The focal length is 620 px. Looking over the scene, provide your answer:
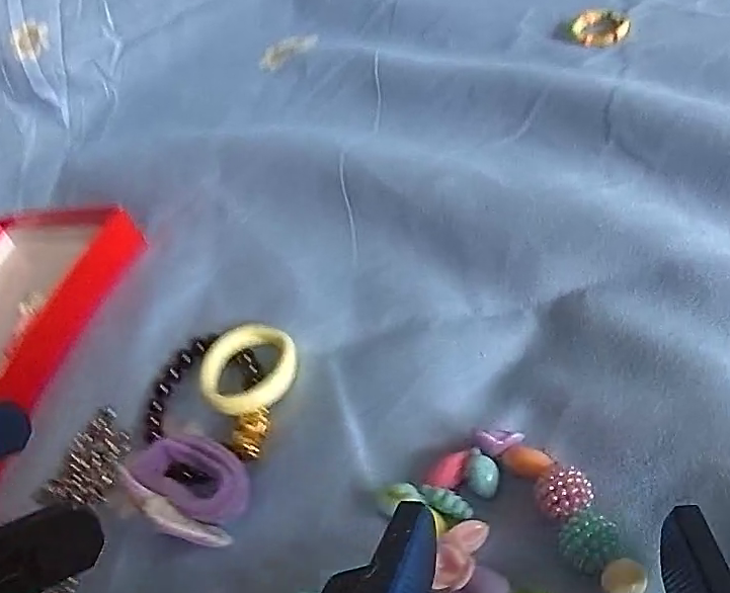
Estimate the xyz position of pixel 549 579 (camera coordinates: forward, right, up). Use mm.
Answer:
(120, 37, -61)

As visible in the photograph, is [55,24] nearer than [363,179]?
No

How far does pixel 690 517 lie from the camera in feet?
0.300

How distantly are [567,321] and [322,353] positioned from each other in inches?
3.21

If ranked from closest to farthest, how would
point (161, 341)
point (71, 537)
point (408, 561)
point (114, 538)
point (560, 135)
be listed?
point (408, 561), point (71, 537), point (114, 538), point (560, 135), point (161, 341)

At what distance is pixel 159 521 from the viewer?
0.556 ft

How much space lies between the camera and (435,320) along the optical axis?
19.2cm

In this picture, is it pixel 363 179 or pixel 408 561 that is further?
pixel 363 179

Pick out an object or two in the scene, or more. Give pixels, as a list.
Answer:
- chunky multicoloured bead bracelet (582, 539)

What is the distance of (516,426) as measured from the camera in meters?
0.152

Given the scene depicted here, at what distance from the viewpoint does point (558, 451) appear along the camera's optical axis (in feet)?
0.461

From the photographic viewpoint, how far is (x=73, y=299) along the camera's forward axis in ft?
1.004

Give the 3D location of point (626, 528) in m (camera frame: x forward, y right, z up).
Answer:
(0.118, 0.054, -0.050)

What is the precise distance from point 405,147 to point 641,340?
0.138 m

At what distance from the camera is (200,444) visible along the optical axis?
0.190 m

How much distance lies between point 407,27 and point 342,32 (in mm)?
58

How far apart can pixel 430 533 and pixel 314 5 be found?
420 mm

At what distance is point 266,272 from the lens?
253mm
